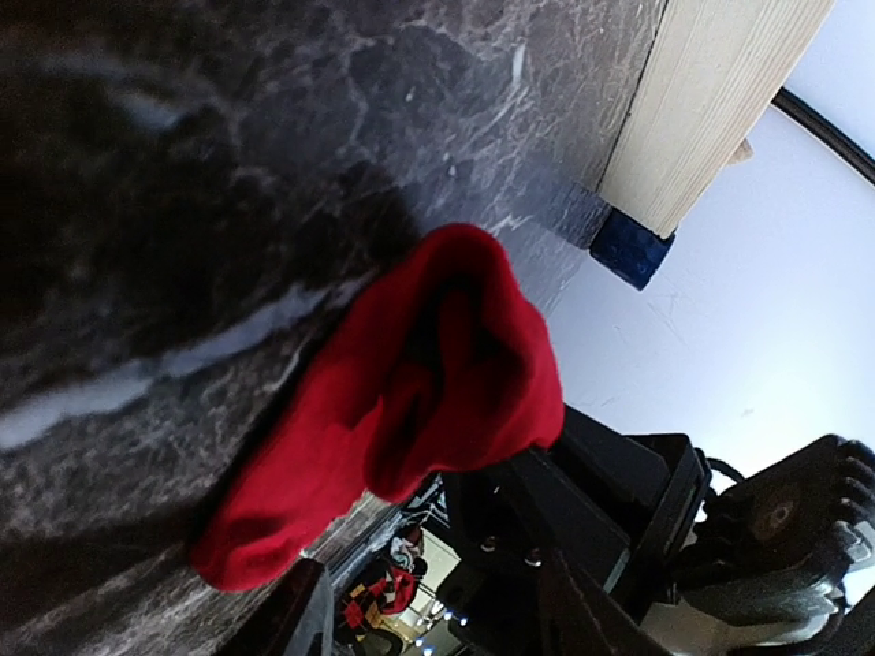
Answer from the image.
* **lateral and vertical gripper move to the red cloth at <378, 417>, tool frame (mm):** 12 left, 30 up
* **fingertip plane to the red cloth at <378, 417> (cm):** 1.7
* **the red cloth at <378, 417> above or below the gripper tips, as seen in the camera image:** above
